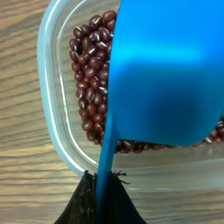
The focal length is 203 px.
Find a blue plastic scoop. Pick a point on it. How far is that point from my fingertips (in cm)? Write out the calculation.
Where the fingertips would meet: pixel (105, 185), depth ~ 9.5 cm
Blue plastic scoop: pixel (173, 74), depth ~ 8.0 cm
Forward = object depth - fingertip depth = 8.0 - 9.5 = -1.5 cm
Right of the fingertips ~ 2.7 cm
Down from the fingertips ~ -4.9 cm
Straight-line distance = sqrt(forward**2 + right**2 + down**2) = sqrt((-1.5)**2 + 2.7**2 + (-4.9)**2) = 5.8 cm
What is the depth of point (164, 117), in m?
0.086
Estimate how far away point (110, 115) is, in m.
0.085
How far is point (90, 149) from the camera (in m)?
0.173
